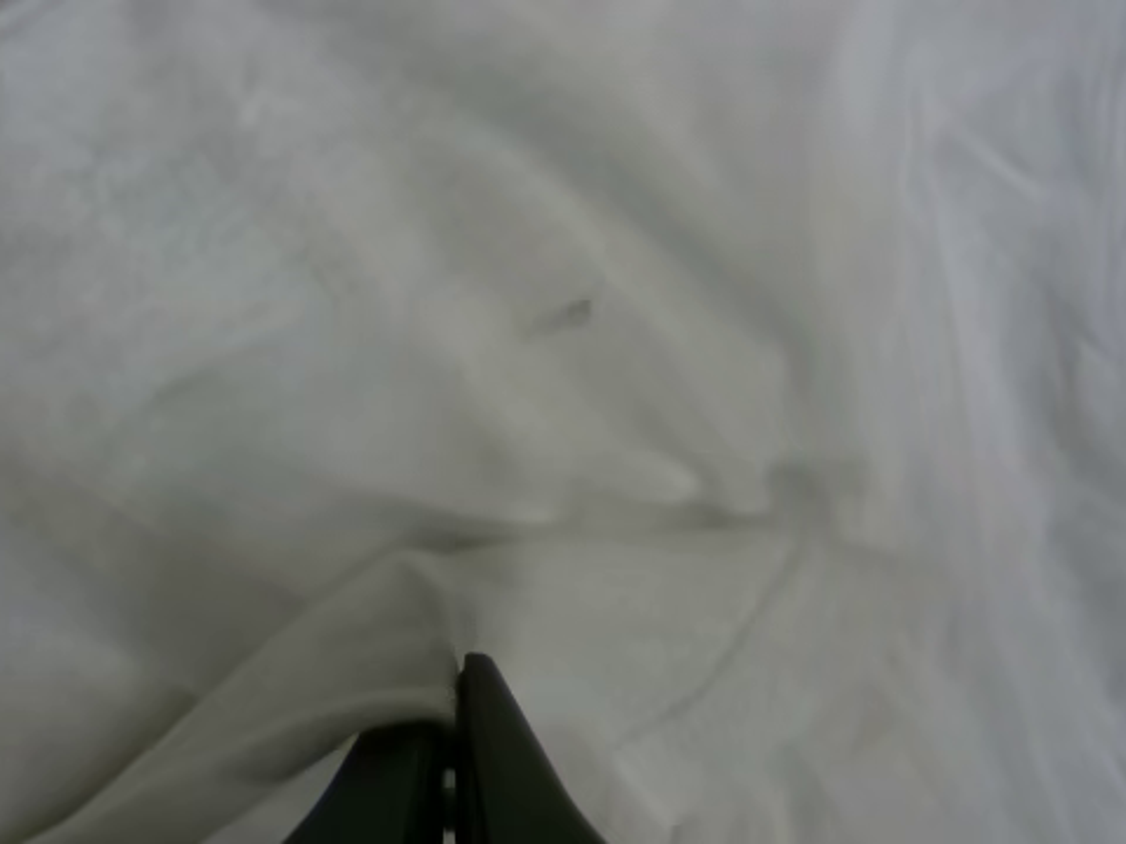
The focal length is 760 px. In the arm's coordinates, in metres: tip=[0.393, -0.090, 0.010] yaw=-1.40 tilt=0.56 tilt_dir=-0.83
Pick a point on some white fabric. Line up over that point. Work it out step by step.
White fabric: pixel (317, 341)
Spot straight below the gripper: (393, 637)
Offset right in the image ≈ -0.010 m
Offset up in the image ≈ 0.043 m
Image right, in the arm's axes = (cos(yaw), sin(yaw)) = (cos(-1.40), sin(-1.40)) = (0.170, -0.985)
Image up, in the arm's axes = (-sin(yaw), cos(yaw)) = (0.985, 0.170)
Move = offset right × image right + offset up × image up = -0.010 × (0.170, -0.985) + 0.043 × (0.985, 0.170) = (0.041, 0.017) m
Target = tip + move = (0.393, -0.090) + (0.041, 0.017) = (0.434, -0.073) m
Length of the move = √(0.041² + 0.017²) = 0.044 m
Already lined up (within 0.02 m)? 0.044 ≥ 0.02, so no
